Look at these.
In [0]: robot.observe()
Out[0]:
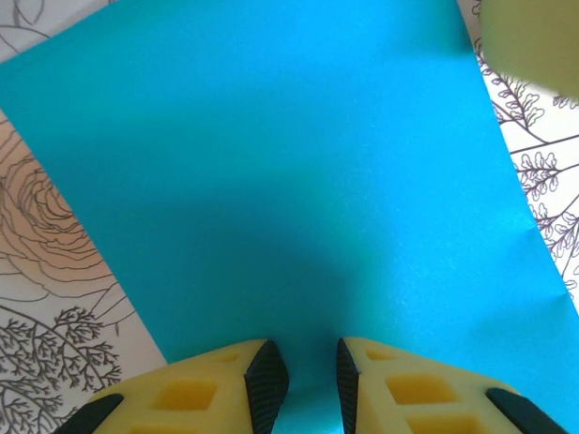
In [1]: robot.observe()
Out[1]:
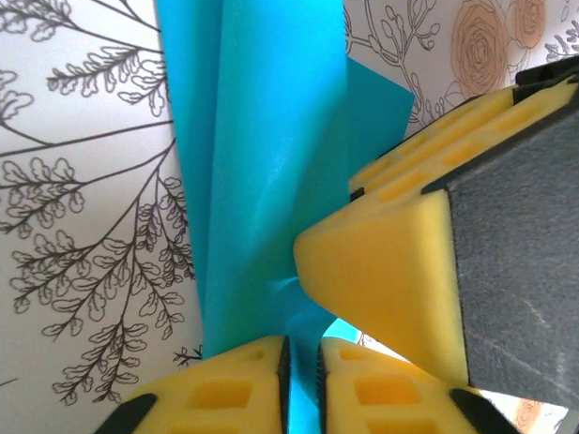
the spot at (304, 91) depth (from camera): 7.7 centimeters
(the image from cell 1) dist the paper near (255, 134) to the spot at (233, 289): 3.4 centimeters
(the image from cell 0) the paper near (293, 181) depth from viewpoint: 8.5 centimeters
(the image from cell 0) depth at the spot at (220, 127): 8.1 centimeters
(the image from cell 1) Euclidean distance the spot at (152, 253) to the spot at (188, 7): 5.2 centimeters
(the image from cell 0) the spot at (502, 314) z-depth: 9.9 centimeters
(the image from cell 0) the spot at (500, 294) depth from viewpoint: 9.8 centimeters
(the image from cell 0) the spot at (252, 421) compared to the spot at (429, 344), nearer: the spot at (252, 421)
